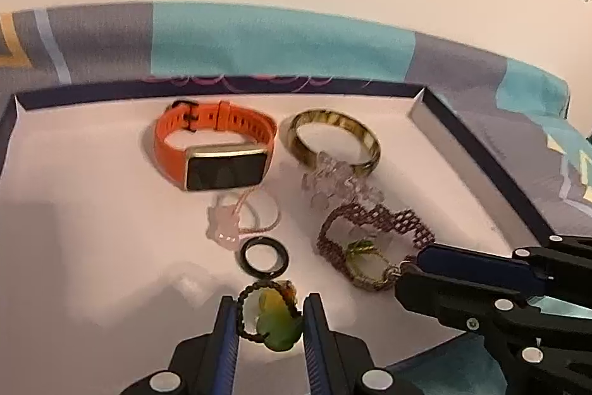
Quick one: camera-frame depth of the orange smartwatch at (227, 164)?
Its depth is about 18.9 cm.

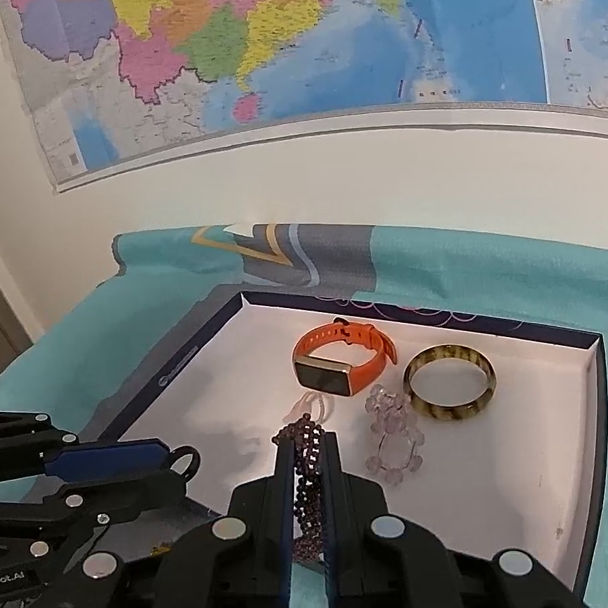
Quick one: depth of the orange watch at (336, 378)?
Its depth is about 26.9 cm.

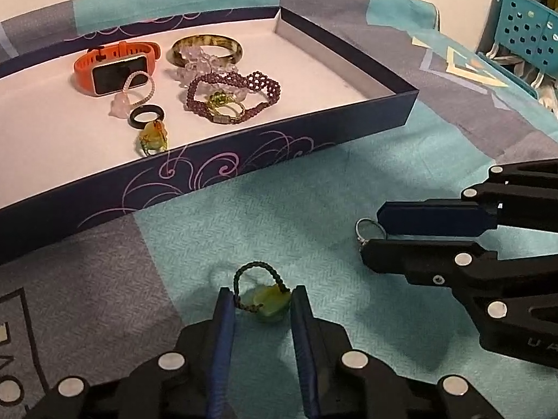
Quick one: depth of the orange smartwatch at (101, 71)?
Its depth is about 19.8 cm.

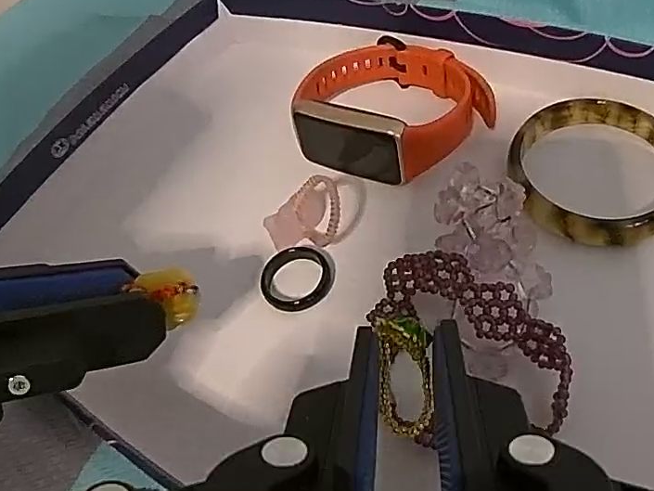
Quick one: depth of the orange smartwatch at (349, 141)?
Its depth is about 18.5 cm.

